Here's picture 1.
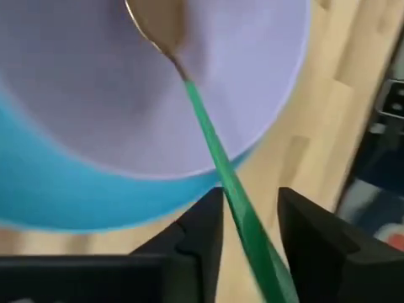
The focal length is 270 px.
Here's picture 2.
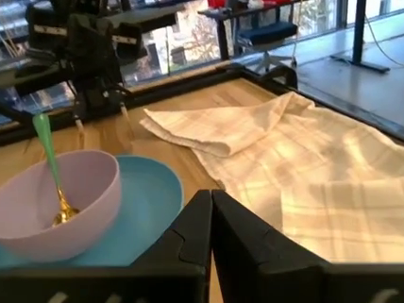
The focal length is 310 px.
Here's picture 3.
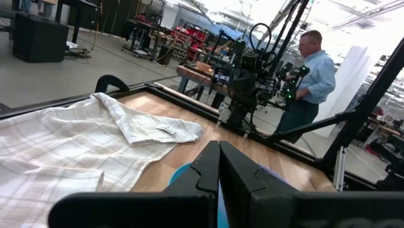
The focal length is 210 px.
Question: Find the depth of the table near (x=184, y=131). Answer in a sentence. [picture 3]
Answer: The camera sees the table near (x=184, y=131) at a depth of 57.8 cm.

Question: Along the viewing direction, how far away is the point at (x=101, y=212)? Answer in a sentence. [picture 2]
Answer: The z-distance from the camera to the point at (x=101, y=212) is 29.4 cm.

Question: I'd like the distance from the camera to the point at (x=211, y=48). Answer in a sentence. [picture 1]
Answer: The range from the camera to the point at (x=211, y=48) is 18.8 cm.

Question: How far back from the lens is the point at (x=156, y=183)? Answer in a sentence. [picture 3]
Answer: From the lens, the point at (x=156, y=183) is about 35.9 cm away.

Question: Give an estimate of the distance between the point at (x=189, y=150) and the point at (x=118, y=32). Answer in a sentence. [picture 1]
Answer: The 3D distance between the point at (x=189, y=150) and the point at (x=118, y=32) comes to 7.7 cm.

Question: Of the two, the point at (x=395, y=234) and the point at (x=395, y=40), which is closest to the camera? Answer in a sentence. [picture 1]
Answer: From the camera's viewpoint, the closer of the point at (x=395, y=234) and the point at (x=395, y=40) is the point at (x=395, y=40).

